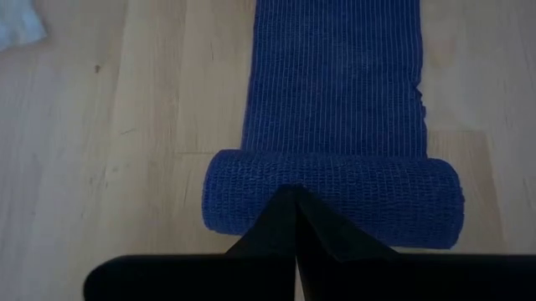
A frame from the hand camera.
[request] To get the small roll at (397,195) out of the picture by the longest sideways route, do I slide it left or right?
A) right B) left
[reply] B) left
[request] Suppose I mirror this picture across its vertical axis. Would the small roll at (397,195) then appear on the right or left?
A) right B) left
[reply] B) left
